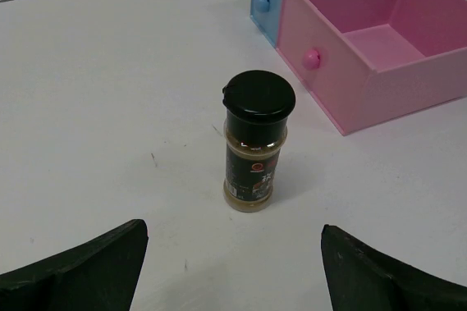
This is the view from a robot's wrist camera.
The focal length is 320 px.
Estimate the straight-line distance from the gripper tips to the little jar. Measure in cm. Number only.
6.4
